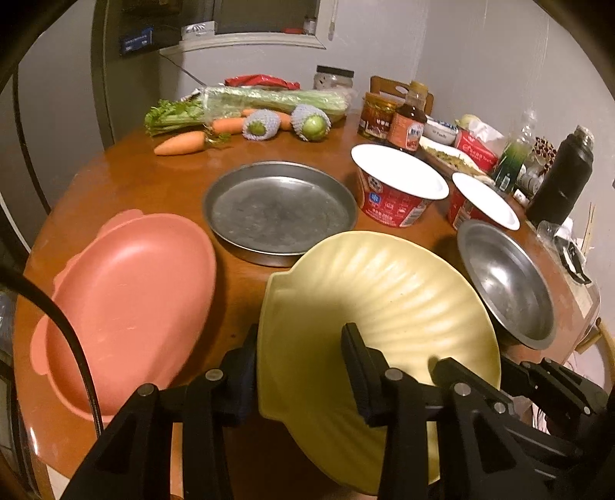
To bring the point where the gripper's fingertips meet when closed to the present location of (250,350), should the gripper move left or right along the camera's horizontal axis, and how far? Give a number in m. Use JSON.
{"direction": "left", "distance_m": 0.023}

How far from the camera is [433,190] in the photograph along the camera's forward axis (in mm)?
207

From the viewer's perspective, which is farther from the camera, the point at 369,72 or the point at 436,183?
the point at 369,72

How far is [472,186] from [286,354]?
1.043ft

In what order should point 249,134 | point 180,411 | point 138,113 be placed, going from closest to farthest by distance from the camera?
1. point 180,411
2. point 249,134
3. point 138,113

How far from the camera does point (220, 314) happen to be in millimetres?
147

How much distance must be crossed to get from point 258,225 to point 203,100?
1.033 ft

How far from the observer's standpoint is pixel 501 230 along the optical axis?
191 mm

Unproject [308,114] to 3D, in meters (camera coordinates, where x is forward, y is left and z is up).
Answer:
(0.316, -0.006, 0.245)

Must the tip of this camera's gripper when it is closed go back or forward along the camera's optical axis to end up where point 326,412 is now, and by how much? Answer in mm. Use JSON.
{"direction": "back", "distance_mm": 31}

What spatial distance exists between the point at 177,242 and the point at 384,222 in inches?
7.52

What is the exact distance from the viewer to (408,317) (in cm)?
14.1

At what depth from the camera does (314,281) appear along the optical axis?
0.14 m

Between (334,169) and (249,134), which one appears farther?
(249,134)

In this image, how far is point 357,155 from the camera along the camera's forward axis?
8.50 inches

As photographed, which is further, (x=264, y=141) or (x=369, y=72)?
(x=369, y=72)

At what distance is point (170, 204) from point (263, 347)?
19.8 cm

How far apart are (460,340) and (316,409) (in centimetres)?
10.1

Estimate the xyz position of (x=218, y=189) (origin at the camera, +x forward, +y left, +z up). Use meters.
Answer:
(0.210, 0.085, 0.077)

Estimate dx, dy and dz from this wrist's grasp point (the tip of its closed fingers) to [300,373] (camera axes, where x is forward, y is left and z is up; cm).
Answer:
(-1.9, 0.2, -1.8)

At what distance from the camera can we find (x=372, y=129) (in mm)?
396

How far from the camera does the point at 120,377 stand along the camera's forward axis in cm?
9.9

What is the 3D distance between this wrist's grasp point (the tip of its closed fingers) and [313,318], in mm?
8

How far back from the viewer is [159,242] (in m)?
0.16

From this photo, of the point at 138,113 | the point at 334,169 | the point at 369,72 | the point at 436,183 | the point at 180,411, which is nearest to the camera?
the point at 180,411

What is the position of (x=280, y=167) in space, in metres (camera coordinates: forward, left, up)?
(0.242, 0.027, 0.111)

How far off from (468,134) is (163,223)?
638 mm
